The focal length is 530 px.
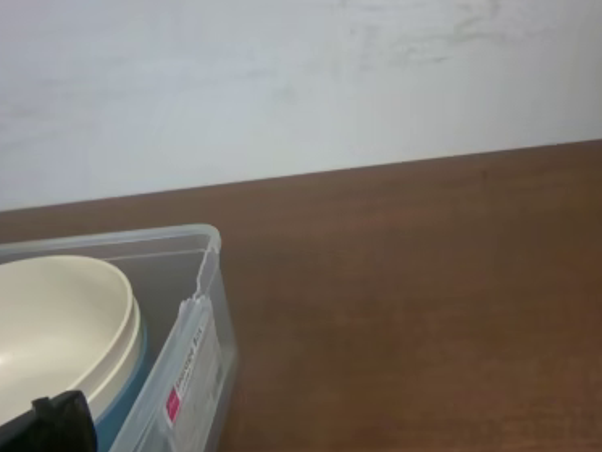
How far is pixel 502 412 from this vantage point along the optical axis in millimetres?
285

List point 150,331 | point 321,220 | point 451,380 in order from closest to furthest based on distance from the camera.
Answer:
point 451,380 < point 150,331 < point 321,220

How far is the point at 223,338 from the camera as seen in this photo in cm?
33.5

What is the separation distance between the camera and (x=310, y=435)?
0.979 ft

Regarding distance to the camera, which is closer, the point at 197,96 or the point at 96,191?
the point at 197,96

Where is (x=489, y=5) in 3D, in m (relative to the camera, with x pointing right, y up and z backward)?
(0.198, 0.231, -0.531)

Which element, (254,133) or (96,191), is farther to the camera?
(96,191)

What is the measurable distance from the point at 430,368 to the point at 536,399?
0.065m

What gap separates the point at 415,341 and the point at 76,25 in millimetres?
489

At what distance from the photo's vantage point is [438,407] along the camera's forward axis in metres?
0.297

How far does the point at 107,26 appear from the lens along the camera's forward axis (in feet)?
1.894

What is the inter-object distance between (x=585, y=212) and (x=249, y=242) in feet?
1.034

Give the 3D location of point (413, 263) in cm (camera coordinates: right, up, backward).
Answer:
(9.5, -3.2, -43.3)

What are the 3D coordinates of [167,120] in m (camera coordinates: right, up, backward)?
(-0.154, 0.123, -0.624)

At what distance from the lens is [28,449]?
0.080 meters

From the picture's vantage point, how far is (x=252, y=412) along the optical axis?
1.054 ft

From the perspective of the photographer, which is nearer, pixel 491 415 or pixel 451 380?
pixel 491 415

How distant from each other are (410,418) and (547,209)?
274mm

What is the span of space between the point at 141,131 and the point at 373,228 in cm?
31.2

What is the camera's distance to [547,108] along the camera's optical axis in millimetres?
578

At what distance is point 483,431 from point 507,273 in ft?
0.509

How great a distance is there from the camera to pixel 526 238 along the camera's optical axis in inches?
17.19

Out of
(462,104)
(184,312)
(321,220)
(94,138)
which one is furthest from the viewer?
(94,138)
